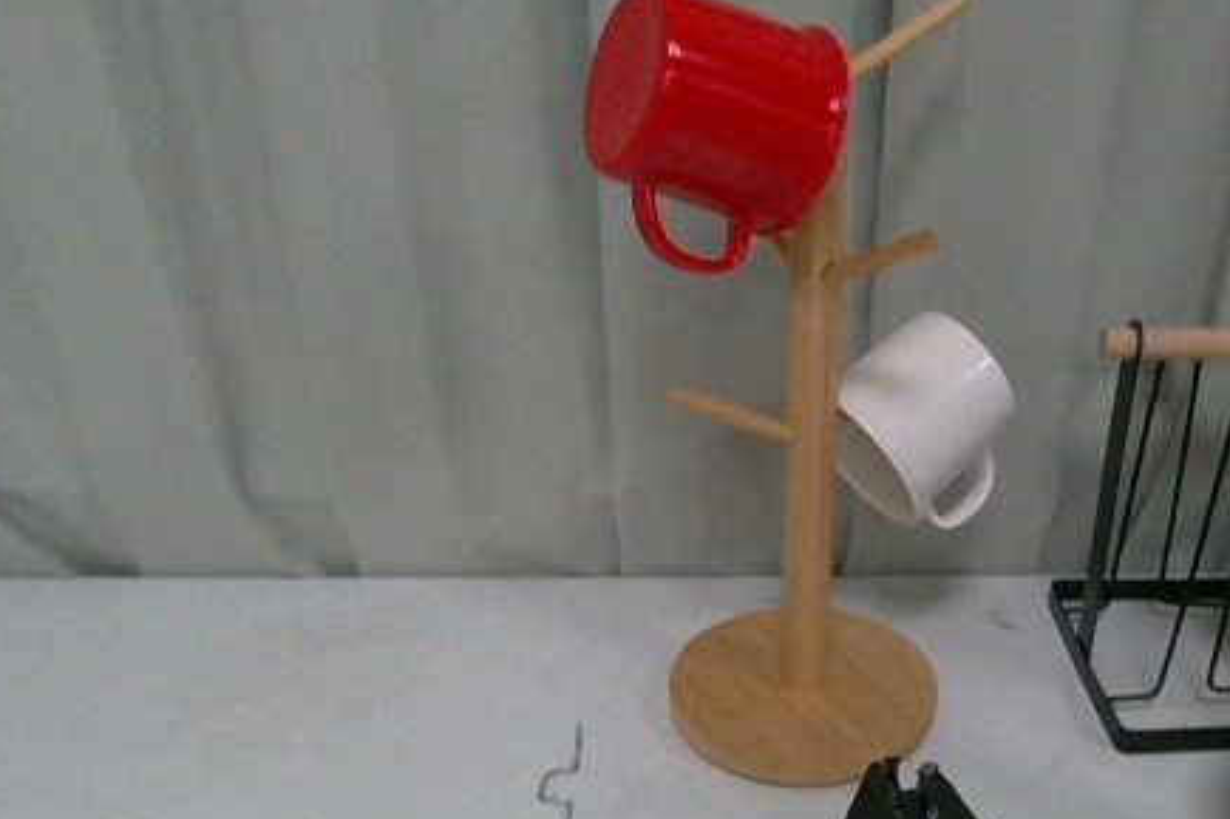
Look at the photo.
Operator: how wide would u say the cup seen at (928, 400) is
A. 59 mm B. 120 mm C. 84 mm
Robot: C
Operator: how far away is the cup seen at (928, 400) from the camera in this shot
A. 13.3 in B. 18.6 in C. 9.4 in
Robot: B
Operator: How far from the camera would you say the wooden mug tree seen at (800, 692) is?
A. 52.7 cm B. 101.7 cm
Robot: A
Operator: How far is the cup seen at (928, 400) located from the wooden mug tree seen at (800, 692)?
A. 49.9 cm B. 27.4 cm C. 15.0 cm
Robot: C
